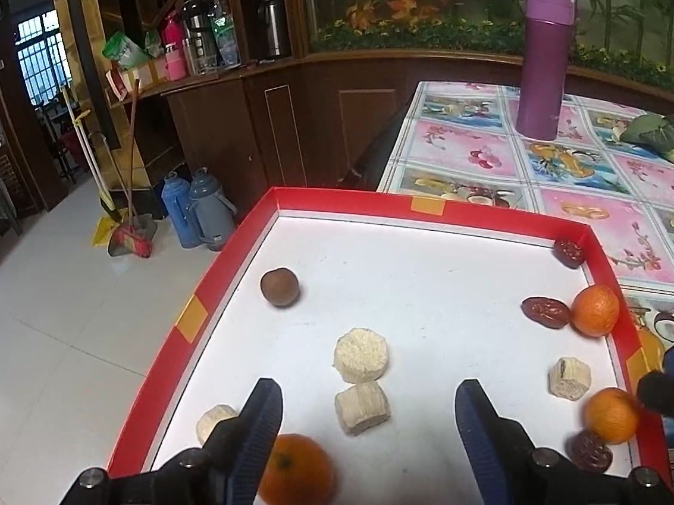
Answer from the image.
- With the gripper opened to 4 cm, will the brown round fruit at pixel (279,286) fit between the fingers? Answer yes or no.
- Yes
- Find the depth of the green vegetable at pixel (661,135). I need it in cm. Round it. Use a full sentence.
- In camera coordinates, the green vegetable at pixel (661,135) has a depth of 40 cm.
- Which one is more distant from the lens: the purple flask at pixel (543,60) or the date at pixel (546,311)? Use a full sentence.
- Seen from the camera, of the purple flask at pixel (543,60) and the date at pixel (546,311) the further one is the purple flask.
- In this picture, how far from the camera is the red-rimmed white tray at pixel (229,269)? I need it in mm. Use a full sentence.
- The distance from the camera to the red-rimmed white tray at pixel (229,269) is 234 mm.
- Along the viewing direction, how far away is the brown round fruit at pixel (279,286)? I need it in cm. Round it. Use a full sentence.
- From the viewpoint of this photo, the brown round fruit at pixel (279,286) is 22 cm away.
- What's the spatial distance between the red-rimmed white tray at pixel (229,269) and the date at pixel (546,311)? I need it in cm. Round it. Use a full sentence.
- In the real scene, the red-rimmed white tray at pixel (229,269) and the date at pixel (546,311) are separated by 21 cm, point to point.
